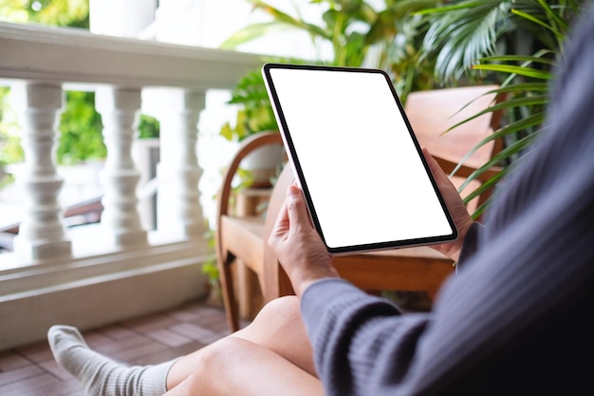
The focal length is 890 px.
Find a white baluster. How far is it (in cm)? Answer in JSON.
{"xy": [39, 172], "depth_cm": 212.5}
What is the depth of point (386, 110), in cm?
131.9
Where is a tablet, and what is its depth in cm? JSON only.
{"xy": [357, 159], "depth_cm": 125.0}
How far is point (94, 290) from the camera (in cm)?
219.5
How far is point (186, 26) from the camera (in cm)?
257.4
